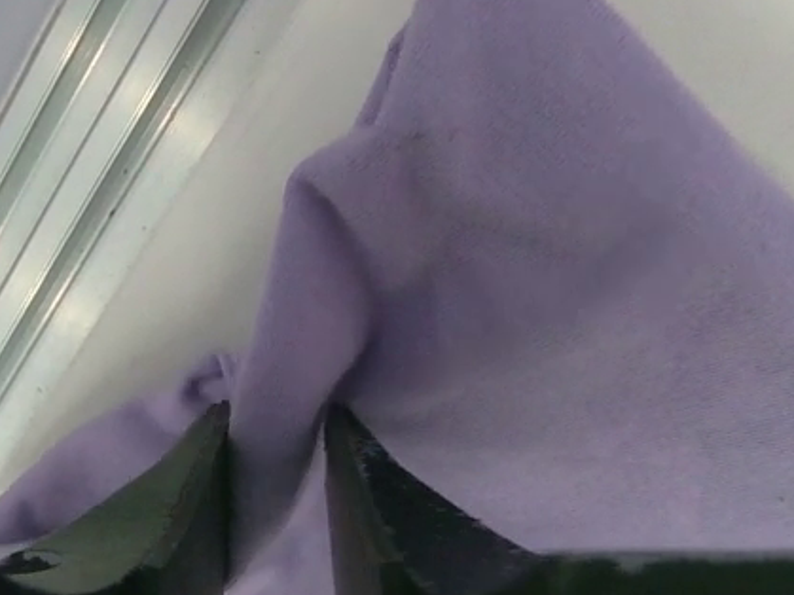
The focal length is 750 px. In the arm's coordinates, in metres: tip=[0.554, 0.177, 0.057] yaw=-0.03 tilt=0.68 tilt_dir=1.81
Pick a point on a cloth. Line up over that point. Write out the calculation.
Cloth: at (567, 300)
Going straight down, the gripper lands at: (279, 421)
Error right in the picture ≈ 0.055 m
Error up in the picture ≈ 0.024 m
Picture right, in the arm's axes = (cos(yaw), sin(yaw)) = (cos(-0.03), sin(-0.03)) = (1.000, -0.030)
Picture up, in the arm's axes = (-sin(yaw), cos(yaw)) = (0.030, 1.000)
Move = error right * picture right + error up * picture up = 0.055 * (1.000, -0.030) + 0.024 * (0.030, 1.000) = (0.056, 0.022) m
Target = tip + move = (0.554, 0.177) + (0.056, 0.022) = (0.610, 0.199) m
Distance to move = sqrt(0.056^2 + 0.022^2) = 0.060 m
Lined up before moving (within 0.02 m)? 0.060 >= 0.02, so no
